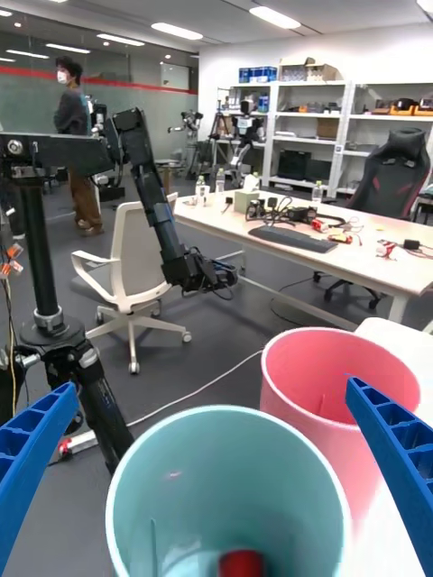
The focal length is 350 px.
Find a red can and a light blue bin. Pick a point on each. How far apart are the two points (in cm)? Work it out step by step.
Red can: at (242, 563), depth ≈ 33.0 cm
Light blue bin: at (225, 487), depth ≈ 33.3 cm
Gap across the image ≈ 7.3 cm
Depth gap = 33.3 − 33.0 = 0.3 cm
Total distance = √(gap across the image² + depth gap²) = √(7.3² + 0.3²) = 7.3 cm
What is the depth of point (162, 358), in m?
2.088
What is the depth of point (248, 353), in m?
2.140
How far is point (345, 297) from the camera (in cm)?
287.8
